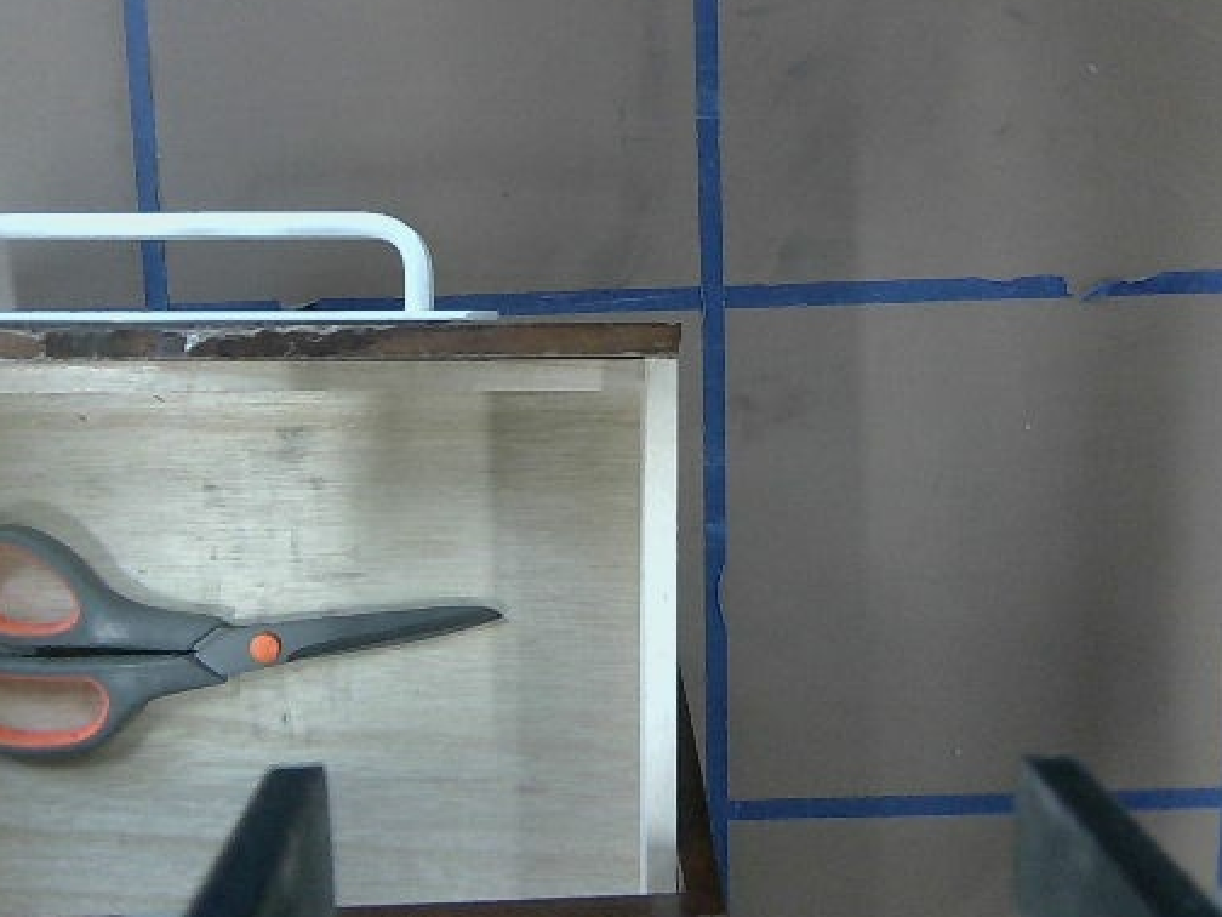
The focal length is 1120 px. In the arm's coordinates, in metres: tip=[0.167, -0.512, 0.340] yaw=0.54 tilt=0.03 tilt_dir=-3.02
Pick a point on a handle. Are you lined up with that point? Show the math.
Handle: at (1, 559)
Spot straight below the gripper: (638, 515)
Offset right in the image ≈ -0.218 m
Offset up in the image ≈ -0.020 m
Image right, in the arm's axes = (cos(yaw), sin(yaw)) = (cos(0.54), sin(0.54)) = (0.858, 0.514)
Image up, in the arm's axes = (-sin(yaw), cos(yaw)) = (-0.514, 0.858)
Move = offset right · image right + offset up · image up = -0.218 · (0.858, 0.514) + (-0.020) · (-0.514, 0.858) = (-0.177, -0.129) m
New position = tip + move = (0.167, -0.512) + (-0.177, -0.129) = (-0.010, -0.641) m
Distance to move = √((-0.177)² + (-0.129)²) = 0.219 m
Lined up (within 0.02 m)? 0.219 ≥ 0.02, so no
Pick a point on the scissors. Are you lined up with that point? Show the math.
Scissors: at (98, 661)
Spot straight below the gripper: (638, 515)
Offset right in the image ≈ -0.185 m
Offset up in the image ≈ -0.055 m
Image right, in the arm's axes = (cos(yaw), sin(yaw)) = (cos(0.54), sin(0.54)) = (0.858, 0.514)
Image up, in the arm's axes = (-sin(yaw), cos(yaw)) = (-0.514, 0.858)
Move = offset right · image right + offset up · image up = -0.185 · (0.858, 0.514) + (-0.055) · (-0.514, 0.858) = (-0.130, -0.142) m
New position = tip + move = (0.167, -0.512) + (-0.130, -0.142) = (0.037, -0.654) m
Distance to move = √((-0.130)² + (-0.142)²) = 0.193 m
Lined up (within 0.02 m)? 0.193 ≥ 0.02, so no
